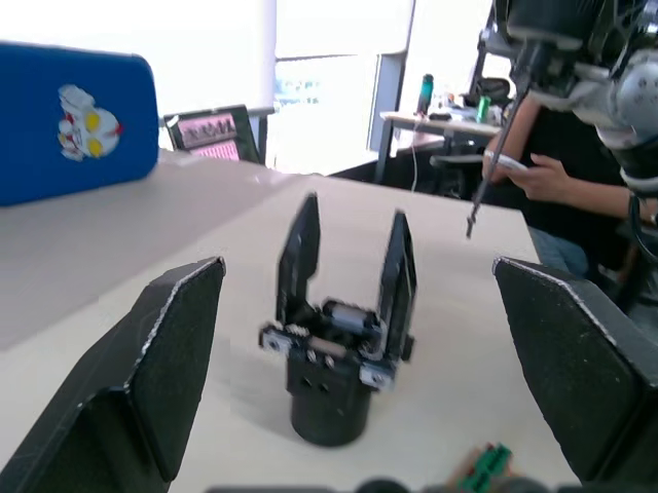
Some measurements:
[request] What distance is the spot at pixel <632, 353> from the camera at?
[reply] 6.1 cm
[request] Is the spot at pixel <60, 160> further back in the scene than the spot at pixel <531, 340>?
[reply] yes
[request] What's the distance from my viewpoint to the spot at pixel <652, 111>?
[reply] 30.4 cm
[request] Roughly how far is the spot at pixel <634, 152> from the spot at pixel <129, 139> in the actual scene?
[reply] 63.2 cm
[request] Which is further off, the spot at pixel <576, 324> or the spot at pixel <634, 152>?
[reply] the spot at pixel <634, 152>
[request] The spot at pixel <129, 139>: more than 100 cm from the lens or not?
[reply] no
